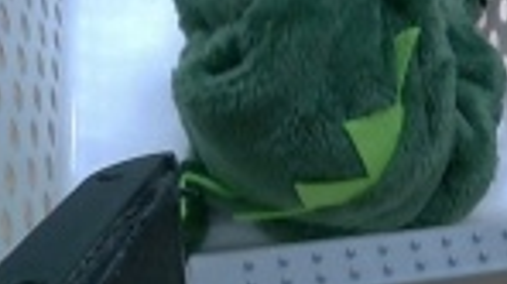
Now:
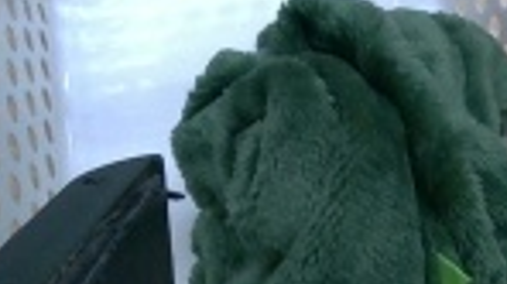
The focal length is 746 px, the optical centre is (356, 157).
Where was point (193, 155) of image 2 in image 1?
out of view
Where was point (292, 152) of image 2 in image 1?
out of view
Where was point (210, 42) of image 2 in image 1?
out of view
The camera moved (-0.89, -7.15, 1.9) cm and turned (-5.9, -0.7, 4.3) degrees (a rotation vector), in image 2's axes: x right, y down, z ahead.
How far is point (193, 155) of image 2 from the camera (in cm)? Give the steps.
Same point in image 1: out of view, so can't triangulate
Depth by eye ≈ 20.1 cm
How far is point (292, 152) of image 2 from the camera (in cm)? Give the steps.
Same point in image 1: out of view, so can't triangulate
Depth by eye ≈ 15.1 cm
